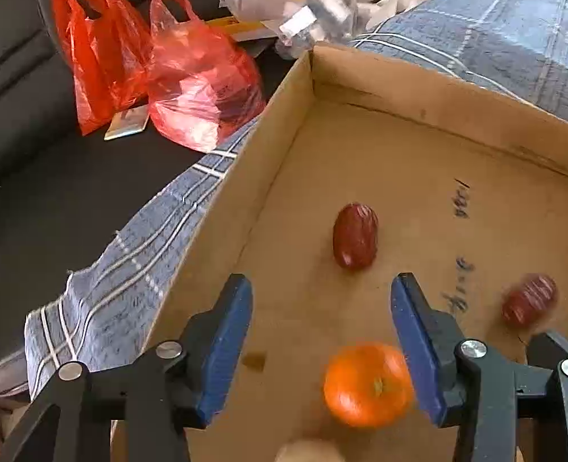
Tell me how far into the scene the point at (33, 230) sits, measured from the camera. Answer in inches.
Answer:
26.1
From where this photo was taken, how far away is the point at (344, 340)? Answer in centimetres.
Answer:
14.5
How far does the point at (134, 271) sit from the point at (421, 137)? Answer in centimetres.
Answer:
17.7
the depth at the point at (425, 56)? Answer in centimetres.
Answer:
21.5
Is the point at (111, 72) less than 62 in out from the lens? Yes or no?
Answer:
yes
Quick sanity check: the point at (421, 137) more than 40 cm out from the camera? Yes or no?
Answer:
no
